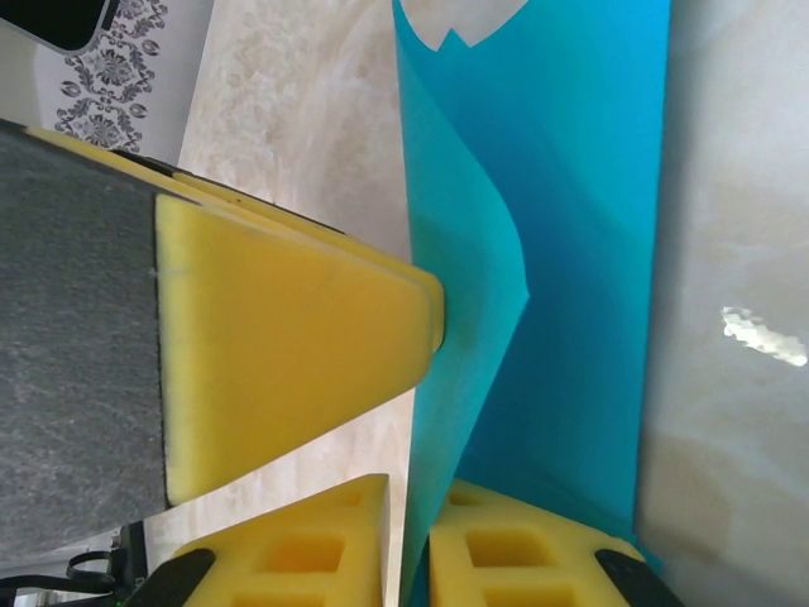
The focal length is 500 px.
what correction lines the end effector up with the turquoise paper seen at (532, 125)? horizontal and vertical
About 1.0in to the right and 2.4in up.
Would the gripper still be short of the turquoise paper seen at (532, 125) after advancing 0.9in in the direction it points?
yes
